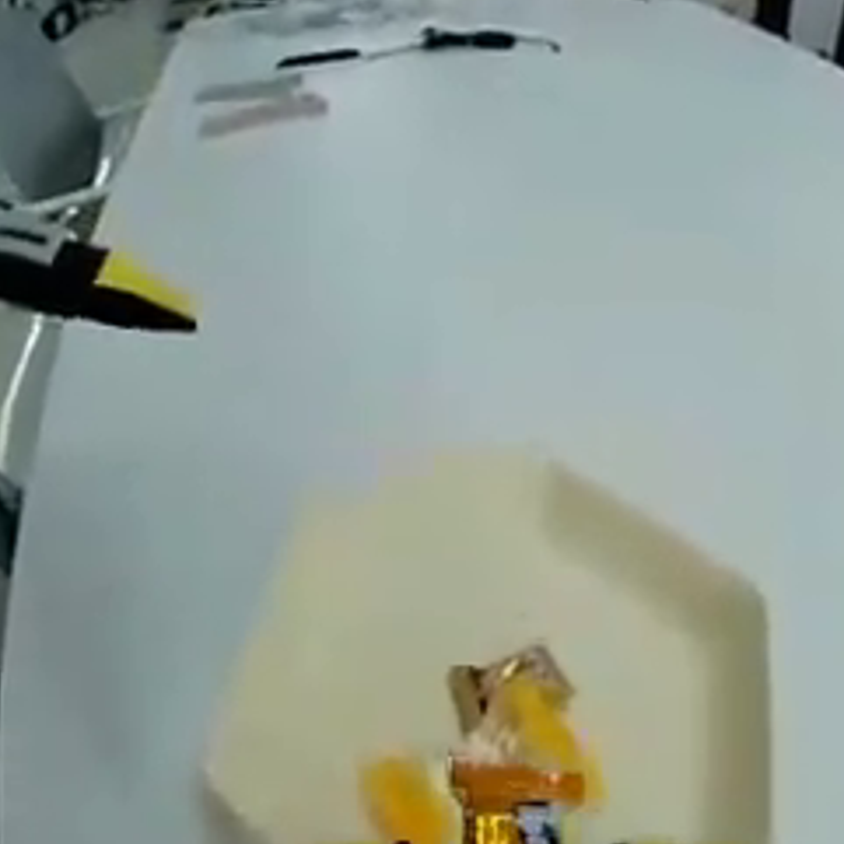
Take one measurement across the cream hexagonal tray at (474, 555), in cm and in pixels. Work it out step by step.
Real size ~ 20.2 cm
Opposite edges: (243, 653), (765, 653)
Size in the image = 765 - 243 = 522 px
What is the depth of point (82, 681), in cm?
27.9
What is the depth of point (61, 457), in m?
0.363
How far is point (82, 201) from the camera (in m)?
0.970
